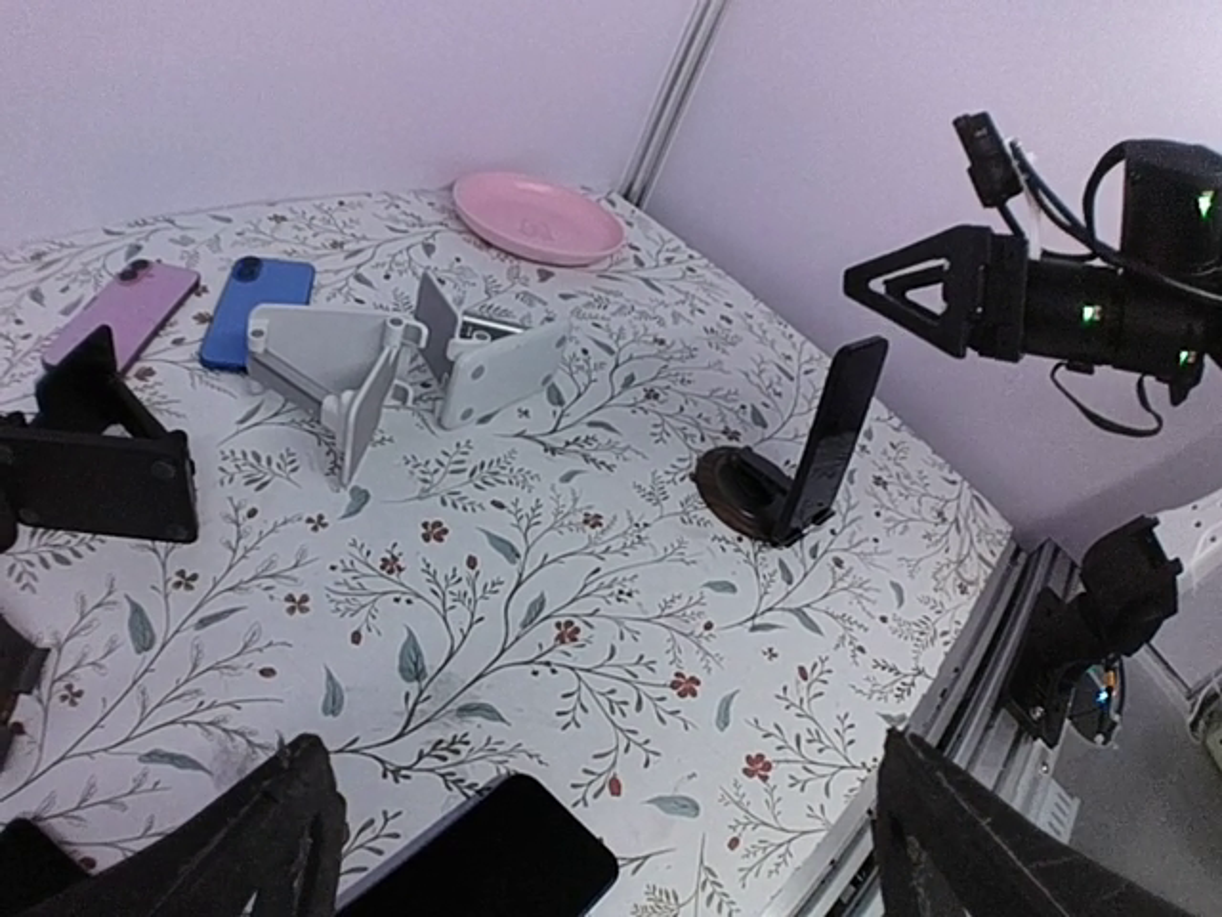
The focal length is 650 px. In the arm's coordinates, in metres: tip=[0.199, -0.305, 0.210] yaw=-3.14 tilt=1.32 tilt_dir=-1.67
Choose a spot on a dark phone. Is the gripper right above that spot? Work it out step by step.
Dark phone: pixel (854, 371)
Spot straight below the gripper: (429, 914)
Gap right in the image ≈ 0.185 m
Gap up in the image ≈ 0.286 m
Image right, in the arm's axes = (cos(yaw), sin(yaw)) = (cos(-3.14), sin(-3.14)) = (-1.000, -0.002)
Image up, in the arm's axes = (-sin(yaw), cos(yaw)) = (0.002, -1.000)
Move = gap right × image right + gap up × image up = 0.185 × (-1.000, -0.002) + 0.286 × (0.002, -1.000) = (-0.184, -0.286) m
Goal = tip + move = (0.199, -0.305) + (-0.184, -0.286) = (0.015, -0.591) m
Length of the move = √((-0.184)² + (-0.286)²) = 0.340 m
Lined up (within 0.02 m)? 0.340 ≥ 0.02, so no
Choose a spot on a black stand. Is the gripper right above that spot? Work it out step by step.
Black stand: pixel (73, 478)
Spot straight below the gripper: (429, 914)
Gap right in the image ≈ -0.219 m
Gap up in the image ≈ 0.138 m
Image right, in the arm's axes = (cos(yaw), sin(yaw)) = (cos(-3.14), sin(-3.14)) = (-1.000, -0.002)
Image up, in the arm's axes = (-sin(yaw), cos(yaw)) = (0.002, -1.000)
Move = gap right × image right + gap up × image up = -0.219 × (-1.000, -0.002) + 0.138 × (0.002, -1.000) = (0.219, -0.138) m
Goal = tip + move = (0.199, -0.305) + (0.219, -0.138) = (0.418, -0.443) m
Length of the move = √(0.219² + (-0.138)²) = 0.259 m
Lined up (within 0.02 m)? 0.259 ≥ 0.02, so no
